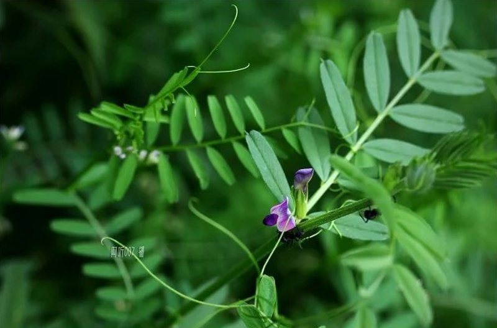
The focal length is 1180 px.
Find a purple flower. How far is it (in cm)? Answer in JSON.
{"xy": [281, 217], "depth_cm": 30.0}
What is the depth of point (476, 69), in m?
0.38
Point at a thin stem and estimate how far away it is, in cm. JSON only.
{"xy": [371, 130], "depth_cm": 34.1}
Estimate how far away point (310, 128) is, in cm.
34.4
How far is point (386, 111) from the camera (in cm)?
36.1
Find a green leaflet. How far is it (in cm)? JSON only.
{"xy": [339, 100], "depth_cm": 33.6}
